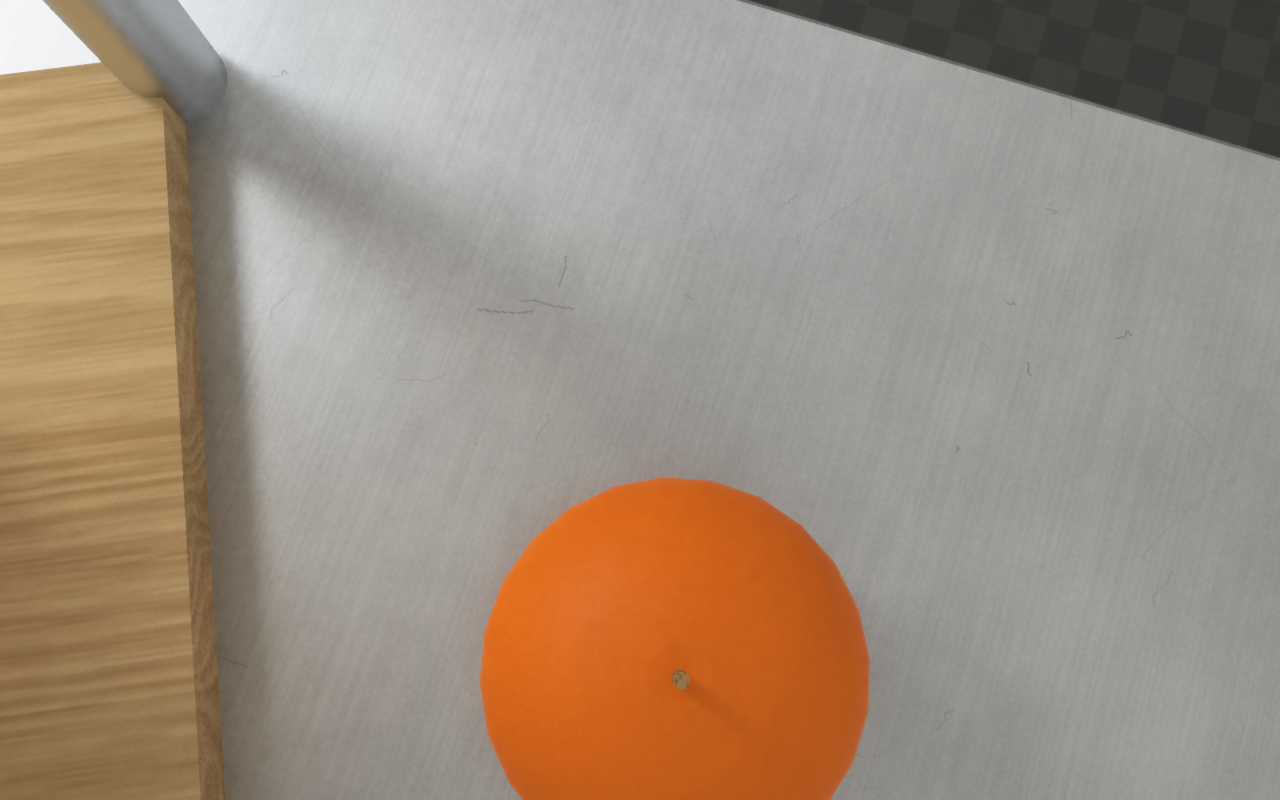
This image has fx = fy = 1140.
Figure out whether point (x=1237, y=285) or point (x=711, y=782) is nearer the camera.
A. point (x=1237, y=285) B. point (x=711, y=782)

B. point (x=711, y=782)

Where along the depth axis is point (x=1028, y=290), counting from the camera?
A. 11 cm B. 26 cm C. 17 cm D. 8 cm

B. 26 cm

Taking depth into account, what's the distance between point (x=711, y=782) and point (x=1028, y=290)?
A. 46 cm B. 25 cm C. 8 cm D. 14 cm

D. 14 cm

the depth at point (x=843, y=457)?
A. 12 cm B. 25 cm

B. 25 cm

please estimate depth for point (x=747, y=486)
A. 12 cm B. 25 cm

B. 25 cm

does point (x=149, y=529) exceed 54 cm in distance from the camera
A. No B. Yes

A. No

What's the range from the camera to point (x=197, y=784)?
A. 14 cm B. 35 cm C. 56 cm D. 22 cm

D. 22 cm

